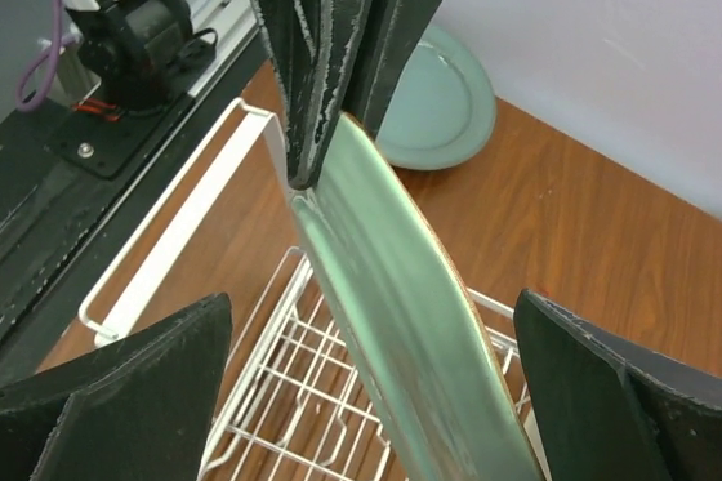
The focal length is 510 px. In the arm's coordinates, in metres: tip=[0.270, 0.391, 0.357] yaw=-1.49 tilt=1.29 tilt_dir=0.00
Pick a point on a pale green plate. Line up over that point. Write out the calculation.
Pale green plate: pixel (405, 312)
Going straight down, the gripper lands at: (371, 303)
Error right in the picture ~ 0.001 m
Error up in the picture ~ -0.010 m
Picture right, in the arm's axes = (cos(yaw), sin(yaw)) = (cos(-1.49), sin(-1.49)) = (0.081, -0.997)
Picture up, in the arm's axes = (-sin(yaw), cos(yaw)) = (0.997, 0.081)
Move = error right * picture right + error up * picture up = 0.001 * (0.081, -0.997) + (-0.010) * (0.997, 0.081) = (-0.010, -0.002) m
New position = tip + move = (0.270, 0.391) + (-0.010, -0.002) = (0.260, 0.389) m
Length of the move = sqrt((-0.010)**2 + (-0.002)**2) = 0.010 m
Lined up already (within 0.02 m)? 0.010 < 0.02, so yes
